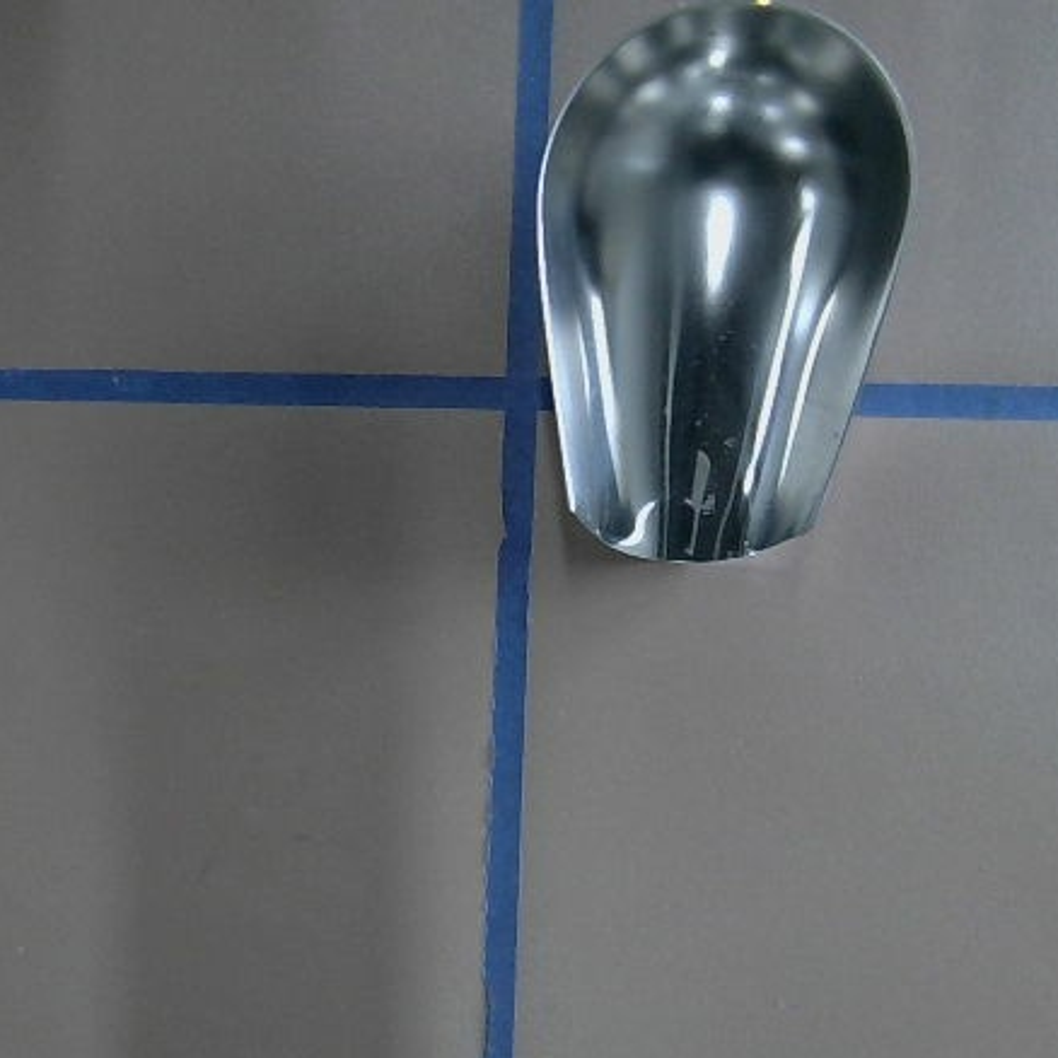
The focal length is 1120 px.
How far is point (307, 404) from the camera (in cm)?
34.6
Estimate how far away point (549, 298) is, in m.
0.307
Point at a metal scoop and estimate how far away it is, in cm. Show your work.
Location: (723, 182)
Endpoints: (542, 280), (890, 280)
Apparent span = 890 - 542 = 348 px
Real span ≈ 9.2 cm
Distance = focal length * real span / apparent span = 1120 * 9.2 / 348 = 29.6 cm
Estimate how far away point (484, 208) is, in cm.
34.1
